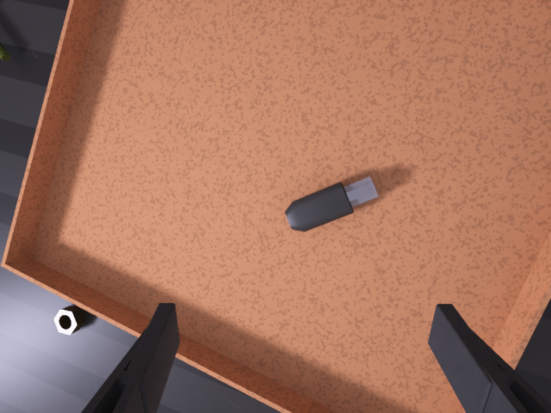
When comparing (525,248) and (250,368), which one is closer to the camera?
(525,248)

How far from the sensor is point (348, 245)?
0.644 ft

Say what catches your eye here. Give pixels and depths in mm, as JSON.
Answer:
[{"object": "tray", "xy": [271, 126], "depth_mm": 202}, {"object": "nut", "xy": [65, 320], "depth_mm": 243}, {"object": "plug", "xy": [329, 204], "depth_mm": 186}]

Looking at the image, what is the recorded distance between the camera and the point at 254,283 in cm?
21.0

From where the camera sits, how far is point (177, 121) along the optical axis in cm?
21.5

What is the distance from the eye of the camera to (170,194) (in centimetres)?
21.9

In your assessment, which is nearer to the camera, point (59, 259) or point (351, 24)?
point (351, 24)

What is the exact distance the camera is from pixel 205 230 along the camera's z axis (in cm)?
21.5

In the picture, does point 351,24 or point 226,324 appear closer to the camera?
point 351,24

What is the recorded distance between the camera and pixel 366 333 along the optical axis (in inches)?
7.75

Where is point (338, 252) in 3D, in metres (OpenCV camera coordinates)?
(0.036, 0.026, 0.198)

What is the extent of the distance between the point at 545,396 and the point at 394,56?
0.195 metres

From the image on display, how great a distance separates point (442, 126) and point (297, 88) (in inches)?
3.19

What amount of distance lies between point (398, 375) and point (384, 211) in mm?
93

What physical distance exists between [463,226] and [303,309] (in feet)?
0.324

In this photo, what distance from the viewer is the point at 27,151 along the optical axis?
9.68 inches

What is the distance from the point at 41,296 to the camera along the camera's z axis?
251mm

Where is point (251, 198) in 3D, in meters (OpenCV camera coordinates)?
(-0.014, -0.005, 0.207)
